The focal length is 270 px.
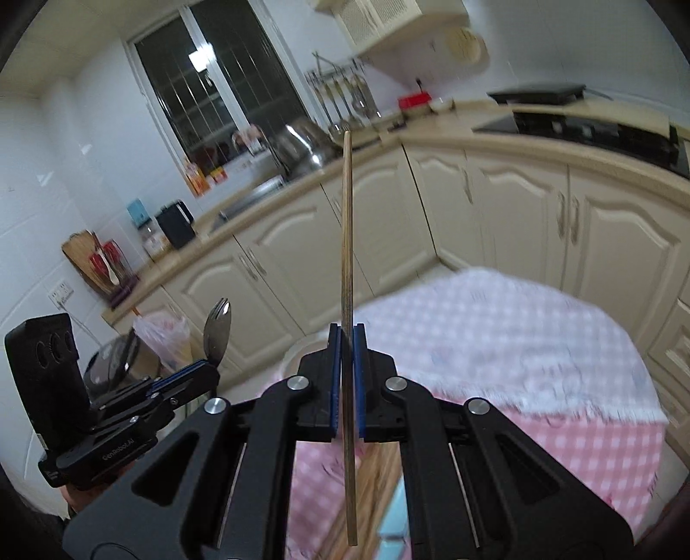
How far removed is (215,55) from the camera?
112.8 centimetres

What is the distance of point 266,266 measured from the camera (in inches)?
44.89

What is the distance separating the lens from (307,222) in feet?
3.714

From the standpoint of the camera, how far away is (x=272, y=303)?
1.225 meters

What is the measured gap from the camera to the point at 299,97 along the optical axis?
1.443 m

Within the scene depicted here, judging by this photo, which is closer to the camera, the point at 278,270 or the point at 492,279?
the point at 492,279

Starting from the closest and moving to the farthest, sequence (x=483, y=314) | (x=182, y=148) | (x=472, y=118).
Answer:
(x=483, y=314)
(x=472, y=118)
(x=182, y=148)

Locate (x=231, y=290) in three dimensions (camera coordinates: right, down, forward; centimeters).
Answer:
(-52.3, 11.3, 112.2)

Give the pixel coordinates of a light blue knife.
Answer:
(390,517)

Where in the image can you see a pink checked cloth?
(582, 452)

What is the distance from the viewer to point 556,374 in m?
0.210

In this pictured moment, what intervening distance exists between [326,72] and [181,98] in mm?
930

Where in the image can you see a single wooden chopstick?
(346, 241)

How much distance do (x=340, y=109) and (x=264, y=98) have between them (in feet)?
1.612

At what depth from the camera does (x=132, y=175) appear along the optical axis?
113.9cm

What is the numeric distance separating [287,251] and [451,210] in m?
0.745

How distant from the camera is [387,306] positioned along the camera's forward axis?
42.7cm

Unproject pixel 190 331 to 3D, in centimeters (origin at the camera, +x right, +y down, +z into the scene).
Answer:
(-77.3, 32.7, 111.8)

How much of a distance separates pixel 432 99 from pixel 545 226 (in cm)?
124.7

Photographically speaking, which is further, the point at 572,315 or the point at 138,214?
the point at 138,214
